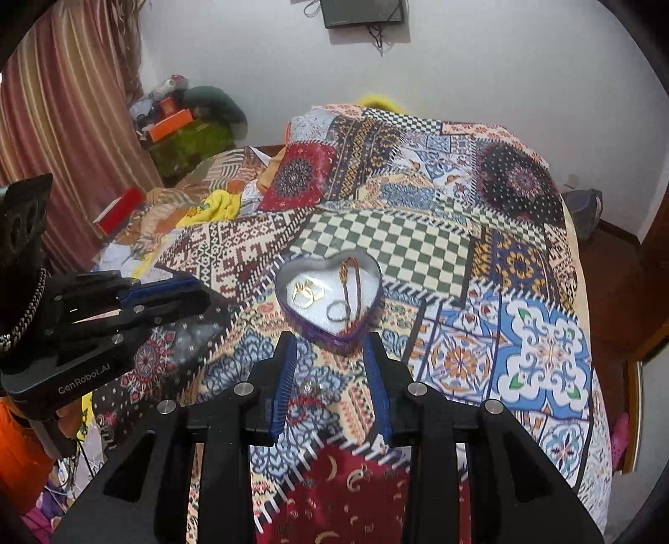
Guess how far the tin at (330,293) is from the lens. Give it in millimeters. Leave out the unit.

240

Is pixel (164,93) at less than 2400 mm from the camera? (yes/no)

yes

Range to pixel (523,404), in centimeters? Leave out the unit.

15.4

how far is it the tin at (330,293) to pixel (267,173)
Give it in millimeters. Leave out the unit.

556

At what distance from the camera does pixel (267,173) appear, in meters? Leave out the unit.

0.673

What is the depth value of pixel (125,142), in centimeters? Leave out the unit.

118.3

